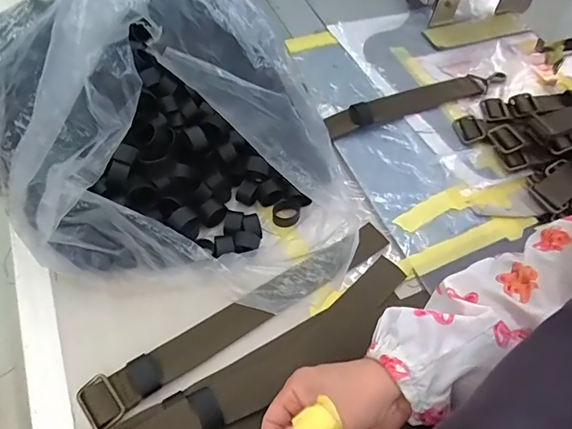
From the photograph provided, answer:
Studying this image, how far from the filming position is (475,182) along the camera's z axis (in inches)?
22.00

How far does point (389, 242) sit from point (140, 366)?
281 mm

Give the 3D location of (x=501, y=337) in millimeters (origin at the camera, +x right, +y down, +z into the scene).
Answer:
(146, 84, 311)

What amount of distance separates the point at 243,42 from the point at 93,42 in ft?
0.40

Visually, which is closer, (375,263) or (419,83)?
(375,263)

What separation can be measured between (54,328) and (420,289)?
0.36m

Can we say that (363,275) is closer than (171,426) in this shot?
No

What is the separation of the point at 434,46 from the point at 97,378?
0.65m

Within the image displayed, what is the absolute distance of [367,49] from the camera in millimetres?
686

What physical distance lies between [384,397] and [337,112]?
0.39 metres

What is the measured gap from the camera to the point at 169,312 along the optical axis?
444mm

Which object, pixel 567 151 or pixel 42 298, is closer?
pixel 42 298

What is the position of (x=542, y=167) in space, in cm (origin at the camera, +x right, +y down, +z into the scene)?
(32.0, -5.9, 57.2)

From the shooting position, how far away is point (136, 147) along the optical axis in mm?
469

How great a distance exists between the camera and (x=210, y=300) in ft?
1.46

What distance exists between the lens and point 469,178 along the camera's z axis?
561 mm

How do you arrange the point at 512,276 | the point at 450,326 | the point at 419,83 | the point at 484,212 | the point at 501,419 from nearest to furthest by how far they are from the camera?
the point at 501,419
the point at 450,326
the point at 512,276
the point at 484,212
the point at 419,83

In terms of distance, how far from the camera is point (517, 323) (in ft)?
1.07

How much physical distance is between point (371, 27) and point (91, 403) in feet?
2.09

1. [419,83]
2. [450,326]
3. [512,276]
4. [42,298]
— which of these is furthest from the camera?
[419,83]

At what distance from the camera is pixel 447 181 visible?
1.810 feet

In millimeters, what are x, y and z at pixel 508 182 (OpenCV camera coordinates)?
(275, -39, 567)

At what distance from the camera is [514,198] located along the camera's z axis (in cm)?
55.8
